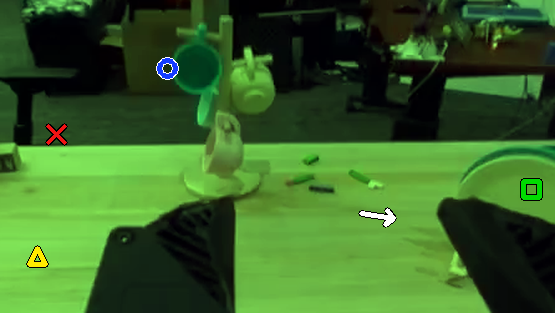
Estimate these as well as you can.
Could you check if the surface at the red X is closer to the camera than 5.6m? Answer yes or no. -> yes
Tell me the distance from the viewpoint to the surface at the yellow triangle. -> 0.5m
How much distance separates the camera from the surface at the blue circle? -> 3.2m
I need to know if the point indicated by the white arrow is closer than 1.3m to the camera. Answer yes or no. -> yes
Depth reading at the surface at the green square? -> 0.4m
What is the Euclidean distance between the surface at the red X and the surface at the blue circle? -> 0.9m
